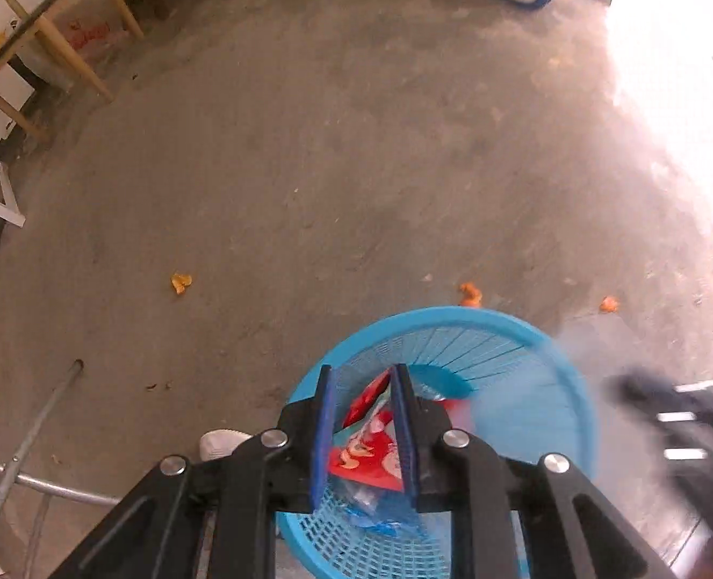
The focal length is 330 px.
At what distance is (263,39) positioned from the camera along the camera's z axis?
0.613 metres

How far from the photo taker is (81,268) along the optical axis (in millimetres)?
518

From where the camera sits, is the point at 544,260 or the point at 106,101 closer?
the point at 544,260

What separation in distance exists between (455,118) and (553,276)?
32.1cm

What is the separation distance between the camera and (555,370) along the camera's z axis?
0.228 m

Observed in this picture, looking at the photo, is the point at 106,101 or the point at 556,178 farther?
the point at 106,101

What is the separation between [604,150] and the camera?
1.593 ft

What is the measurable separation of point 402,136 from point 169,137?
0.477m

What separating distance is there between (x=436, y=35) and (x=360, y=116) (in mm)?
329

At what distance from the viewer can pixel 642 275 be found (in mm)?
429

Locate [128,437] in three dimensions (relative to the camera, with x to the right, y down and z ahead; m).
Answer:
(-0.404, 0.257, 0.437)

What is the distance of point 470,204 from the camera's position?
47.9cm

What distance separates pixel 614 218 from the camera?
0.455 m

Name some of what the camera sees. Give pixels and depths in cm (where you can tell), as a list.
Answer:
- blue plastic basket [535, 367]: 24.4 cm
- red snack wrapper [363, 455]

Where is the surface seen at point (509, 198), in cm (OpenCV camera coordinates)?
(24.4, -14.7, 47.7)

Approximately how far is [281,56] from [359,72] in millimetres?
194

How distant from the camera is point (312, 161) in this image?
0.515m

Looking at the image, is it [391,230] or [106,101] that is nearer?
[391,230]
